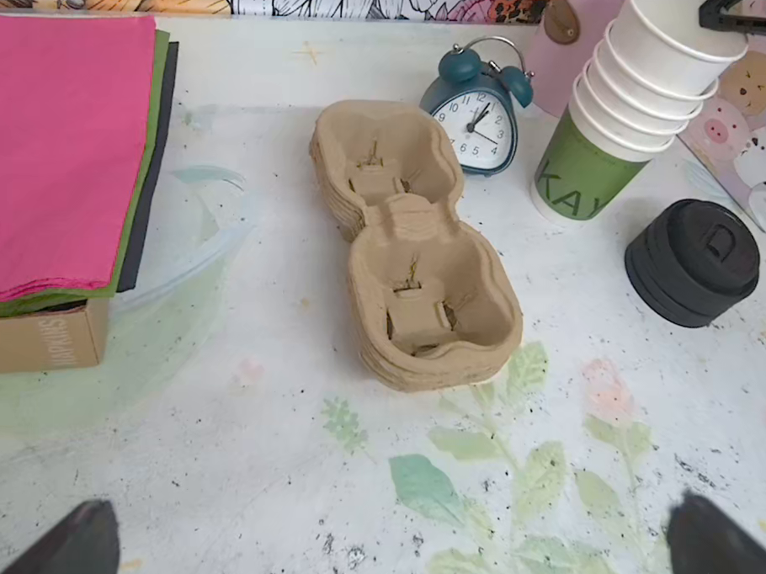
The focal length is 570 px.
Question: Would pushing the white paper cup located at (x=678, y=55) to the right, as seen from the camera, move it toward the alarm clock?
Answer: no

Question: Turning the photo upside down by flipping it top to bottom, on which side would the black lid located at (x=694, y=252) appear, right or left?
Answer: right

Question: Someone behind the camera has a finger on the alarm clock. Should I tell them to slide it left or right to reach the black lid?
Answer: right

Question: In pixel coordinates where y counts downward from the top row, which of the black lid or the alarm clock has the smaller y value?
Answer: the alarm clock

Question: Which side should I shove the white paper cup from, right or left, so it slides out of the frame across the more distant side edge?
Answer: right

